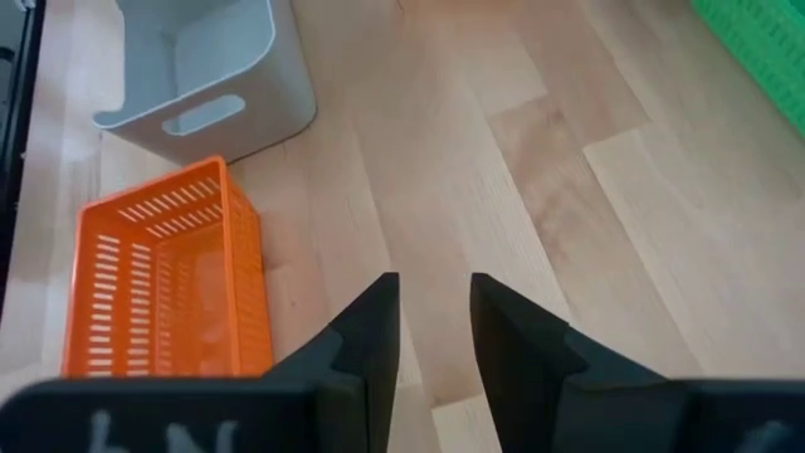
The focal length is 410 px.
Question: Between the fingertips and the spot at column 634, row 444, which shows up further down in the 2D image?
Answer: the spot at column 634, row 444

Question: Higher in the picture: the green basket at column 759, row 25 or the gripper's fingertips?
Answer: the green basket at column 759, row 25

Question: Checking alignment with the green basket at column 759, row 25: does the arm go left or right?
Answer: right

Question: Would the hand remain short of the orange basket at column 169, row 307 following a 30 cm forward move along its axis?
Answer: no

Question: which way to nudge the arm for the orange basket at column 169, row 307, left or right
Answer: left

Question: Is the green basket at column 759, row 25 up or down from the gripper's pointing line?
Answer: up

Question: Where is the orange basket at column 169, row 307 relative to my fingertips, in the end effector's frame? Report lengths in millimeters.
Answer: left 180 mm; down 100 mm; forward 157 mm

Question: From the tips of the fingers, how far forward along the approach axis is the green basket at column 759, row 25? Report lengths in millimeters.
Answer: around 165 mm

